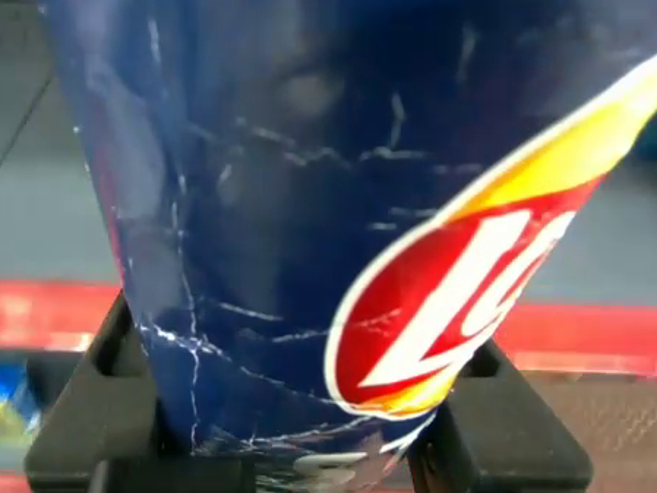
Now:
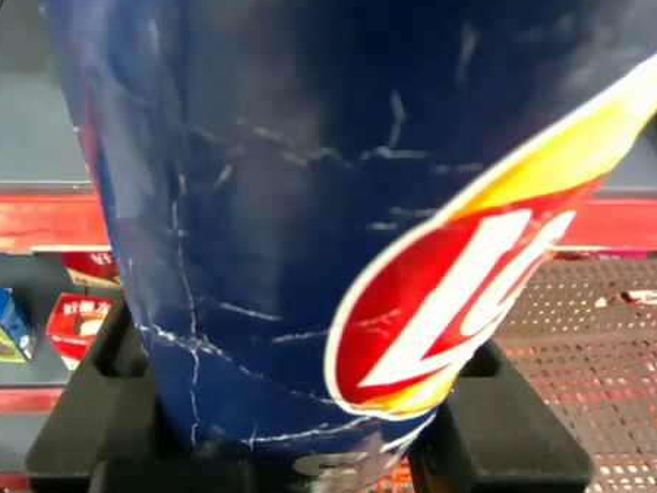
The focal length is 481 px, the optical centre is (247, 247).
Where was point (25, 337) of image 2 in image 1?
[34, 418]
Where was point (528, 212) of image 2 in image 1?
on the gripper
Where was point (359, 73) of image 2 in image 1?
on the gripper
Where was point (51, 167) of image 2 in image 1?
[73, 256]
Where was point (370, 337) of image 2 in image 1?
on the gripper
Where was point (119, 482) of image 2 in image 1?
on the gripper
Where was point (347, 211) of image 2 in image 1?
on the gripper
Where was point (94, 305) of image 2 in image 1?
hidden
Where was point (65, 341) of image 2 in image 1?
hidden
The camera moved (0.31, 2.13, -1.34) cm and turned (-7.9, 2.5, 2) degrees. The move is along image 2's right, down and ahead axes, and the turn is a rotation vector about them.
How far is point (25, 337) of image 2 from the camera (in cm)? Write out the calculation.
In image 1: (34, 418)
Lens distortion: small
With the camera's turn undone = (34, 418) rotated by (7.9, -2.5, -2) degrees = (22, 356)
Parallax in y = 356 - 337 = 19 px
Pixels from centre = 356 - 247 = 109 px
Depth = (focal length * move down - pixels from centre * move ahead) / parallax = (481 * 2.13 - 109 * (-1.34)) / 19 = (1024.53 - (-146.06)) / 19 = 1170.59 / 19 = 61.6 cm
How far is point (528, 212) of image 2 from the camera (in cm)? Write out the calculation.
In image 1: it moves with the camera, so can't triangulate
Estimated depth: about 4.7 cm
